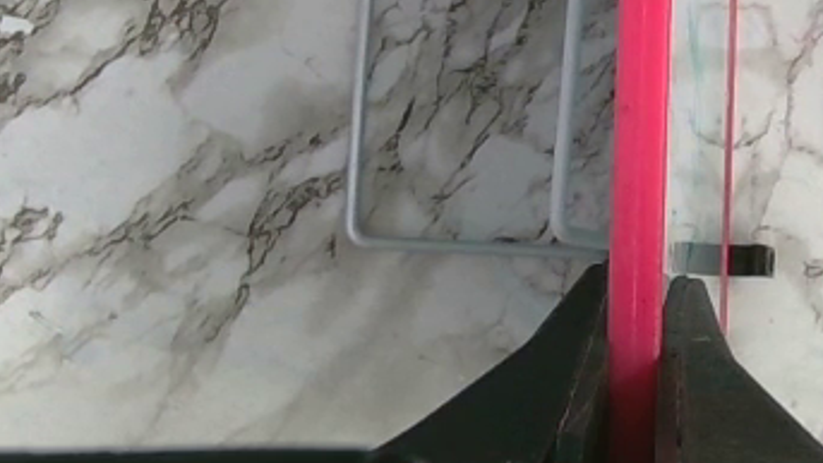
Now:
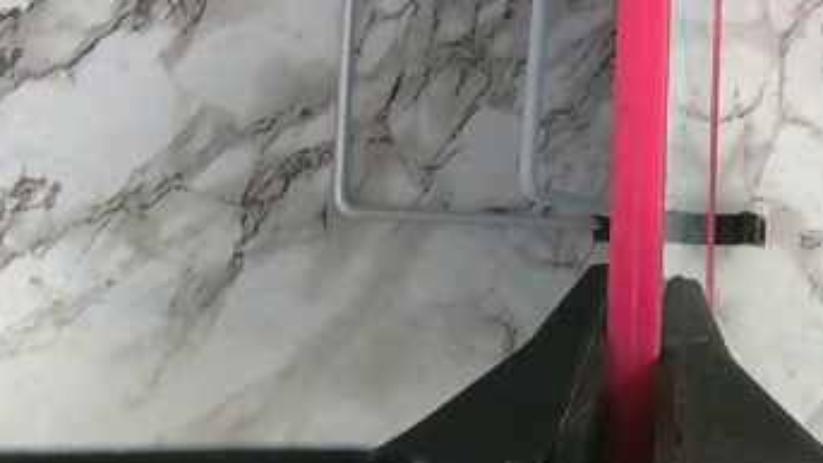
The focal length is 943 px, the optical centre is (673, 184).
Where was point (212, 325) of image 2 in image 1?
[216, 359]
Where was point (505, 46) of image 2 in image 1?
[516, 74]
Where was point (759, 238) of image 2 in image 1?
[768, 270]
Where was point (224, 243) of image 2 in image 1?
[230, 275]
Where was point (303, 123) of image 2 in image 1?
[312, 151]
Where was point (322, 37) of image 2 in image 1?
[333, 63]
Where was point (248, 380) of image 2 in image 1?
[252, 415]
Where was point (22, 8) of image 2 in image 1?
[26, 32]
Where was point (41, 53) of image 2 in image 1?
[45, 79]
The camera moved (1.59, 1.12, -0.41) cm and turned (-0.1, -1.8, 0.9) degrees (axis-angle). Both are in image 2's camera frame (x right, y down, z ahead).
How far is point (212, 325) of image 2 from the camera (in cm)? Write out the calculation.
Same point in image 1: (216, 359)
Lens distortion: small
Corrected for the turn = (216, 359) rotated by (0.1, 1.8, -0.9) degrees = (255, 362)
Shift in x = 255 - 212 = 43 px
Pixels from centre = 255 - 673 = -418 px
Depth = (focal length × move right - pixels from centre × move ahead) / shift = (943 × 1.59 - (-418) × (-0.41)) / 43 = (1499.37 - 171.38) / 43 = 1327.99 / 43 = 30.9 cm
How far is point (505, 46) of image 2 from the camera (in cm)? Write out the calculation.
Same point in image 1: (516, 74)
Lens distortion: small
Corrected for the turn = (516, 74) rotated by (0.1, 1.8, -0.9) degrees = (545, 75)
Shift in x = 545 - 505 = 40 px
Pixels from centre = 545 - 673 = -128 px
Depth = (focal length × move right - pixels from centre × move ahead) / shift = (943 × 1.59 - (-128) × (-0.41)) / 40 = (1499.37 - 52.48) / 40 = 1446.89 / 40 = 36.2 cm
